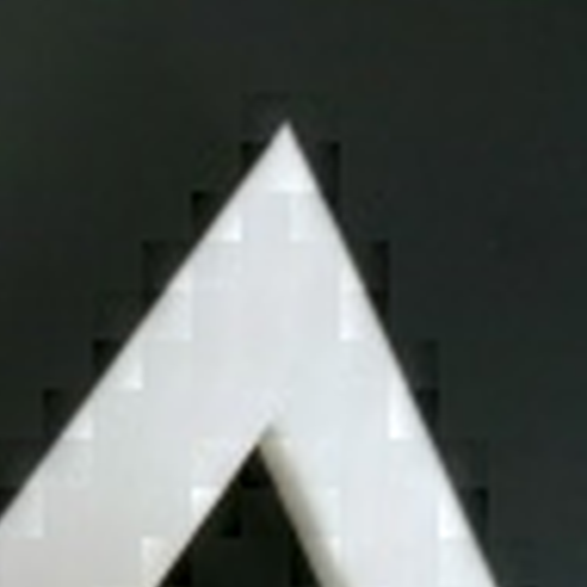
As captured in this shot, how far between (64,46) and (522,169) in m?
0.09

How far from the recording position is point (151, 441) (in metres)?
0.16

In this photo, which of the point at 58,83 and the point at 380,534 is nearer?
the point at 380,534

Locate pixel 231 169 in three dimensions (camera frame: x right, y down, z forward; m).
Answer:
(-0.012, -0.014, 0.194)

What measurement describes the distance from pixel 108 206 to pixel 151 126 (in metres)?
0.01

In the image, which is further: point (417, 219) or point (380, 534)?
point (417, 219)

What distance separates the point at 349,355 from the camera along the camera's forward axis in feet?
0.54

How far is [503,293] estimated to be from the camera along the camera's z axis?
202mm

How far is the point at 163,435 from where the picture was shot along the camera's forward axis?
0.16 metres

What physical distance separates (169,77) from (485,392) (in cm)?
7.3

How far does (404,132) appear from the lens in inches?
7.90

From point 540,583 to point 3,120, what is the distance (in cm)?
11.9

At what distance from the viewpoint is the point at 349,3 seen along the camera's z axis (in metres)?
0.20

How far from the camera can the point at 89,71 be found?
0.19 meters

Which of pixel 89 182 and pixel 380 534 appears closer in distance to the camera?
pixel 380 534

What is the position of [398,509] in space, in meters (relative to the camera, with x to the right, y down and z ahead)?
(0.018, 0.021, 0.165)

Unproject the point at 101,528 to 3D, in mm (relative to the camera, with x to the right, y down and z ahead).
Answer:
(-31, 21, 156)

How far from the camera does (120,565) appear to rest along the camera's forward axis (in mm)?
157

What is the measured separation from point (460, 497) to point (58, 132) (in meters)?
0.09

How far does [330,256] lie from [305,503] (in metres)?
0.02

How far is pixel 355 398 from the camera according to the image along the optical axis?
0.17m
